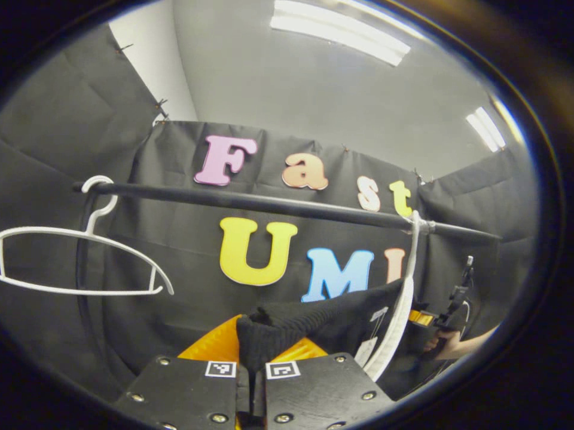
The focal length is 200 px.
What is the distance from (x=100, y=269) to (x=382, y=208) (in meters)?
1.457

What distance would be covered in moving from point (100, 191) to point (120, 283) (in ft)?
2.393

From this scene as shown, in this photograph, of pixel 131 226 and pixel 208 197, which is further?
pixel 131 226

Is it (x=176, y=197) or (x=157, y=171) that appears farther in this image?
(x=157, y=171)

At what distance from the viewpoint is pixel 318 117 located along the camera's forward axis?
2047 millimetres

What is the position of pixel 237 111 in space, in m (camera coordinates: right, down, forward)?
(-0.555, -1.482, 2.002)

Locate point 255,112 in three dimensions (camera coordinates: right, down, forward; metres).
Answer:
(-0.333, -1.448, 2.033)

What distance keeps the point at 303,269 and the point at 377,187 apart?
0.670 m

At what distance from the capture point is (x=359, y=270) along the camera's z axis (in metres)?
0.834

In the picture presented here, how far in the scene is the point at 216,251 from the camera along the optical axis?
739 millimetres

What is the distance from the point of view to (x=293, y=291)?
771mm

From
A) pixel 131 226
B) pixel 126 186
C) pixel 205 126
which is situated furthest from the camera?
pixel 205 126

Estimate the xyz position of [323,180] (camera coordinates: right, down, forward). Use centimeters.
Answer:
(19.9, -21.1, 100.3)

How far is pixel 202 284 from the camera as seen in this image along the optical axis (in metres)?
0.678

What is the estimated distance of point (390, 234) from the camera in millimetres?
912

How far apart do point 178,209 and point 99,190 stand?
2.056ft

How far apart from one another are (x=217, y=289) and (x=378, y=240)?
80.8 centimetres

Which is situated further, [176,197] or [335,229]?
[335,229]

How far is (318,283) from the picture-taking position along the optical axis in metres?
0.791

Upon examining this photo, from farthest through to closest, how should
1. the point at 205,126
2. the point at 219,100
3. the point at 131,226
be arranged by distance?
the point at 219,100
the point at 205,126
the point at 131,226

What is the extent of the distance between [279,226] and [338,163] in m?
0.556

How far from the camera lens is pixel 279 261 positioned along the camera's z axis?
2.613 ft

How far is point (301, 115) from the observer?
205.0 cm
